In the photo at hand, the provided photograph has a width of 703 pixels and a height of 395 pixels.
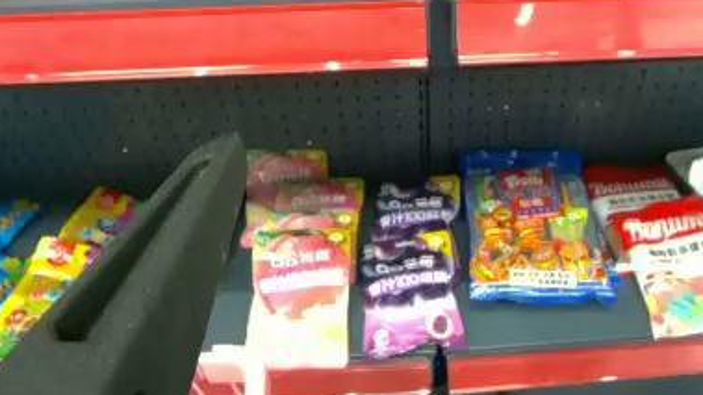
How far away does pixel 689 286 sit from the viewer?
61.5 cm

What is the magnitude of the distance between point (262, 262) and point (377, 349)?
0.546 feet

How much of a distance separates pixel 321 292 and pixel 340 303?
2.4 centimetres

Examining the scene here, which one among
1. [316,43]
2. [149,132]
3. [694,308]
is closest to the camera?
[316,43]

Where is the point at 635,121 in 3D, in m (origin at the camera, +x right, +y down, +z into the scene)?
(0.380, -0.102, 0.759)

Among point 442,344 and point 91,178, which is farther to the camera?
point 91,178

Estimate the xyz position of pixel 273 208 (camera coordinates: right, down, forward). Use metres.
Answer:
(-0.095, 0.014, 0.790)

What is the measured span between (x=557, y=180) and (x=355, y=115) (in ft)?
0.88

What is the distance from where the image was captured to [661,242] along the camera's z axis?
0.64 m

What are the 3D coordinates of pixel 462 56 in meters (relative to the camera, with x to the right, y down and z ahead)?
(0.066, -0.083, 0.346)

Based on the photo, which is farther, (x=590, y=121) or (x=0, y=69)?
(x=590, y=121)

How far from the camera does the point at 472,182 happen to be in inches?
29.45

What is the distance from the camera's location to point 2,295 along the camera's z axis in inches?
29.13

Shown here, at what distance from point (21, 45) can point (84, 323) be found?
0.35m

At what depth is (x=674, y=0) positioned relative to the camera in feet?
1.05

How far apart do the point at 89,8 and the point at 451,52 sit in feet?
0.68

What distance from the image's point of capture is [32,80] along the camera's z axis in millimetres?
389

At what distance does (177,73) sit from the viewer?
0.37 m

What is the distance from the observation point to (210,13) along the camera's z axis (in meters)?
0.35

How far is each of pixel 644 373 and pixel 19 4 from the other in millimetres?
647

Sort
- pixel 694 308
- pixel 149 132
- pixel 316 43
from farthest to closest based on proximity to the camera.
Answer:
pixel 149 132 > pixel 694 308 > pixel 316 43

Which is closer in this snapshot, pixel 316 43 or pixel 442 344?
pixel 316 43

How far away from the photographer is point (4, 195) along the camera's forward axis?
876 millimetres
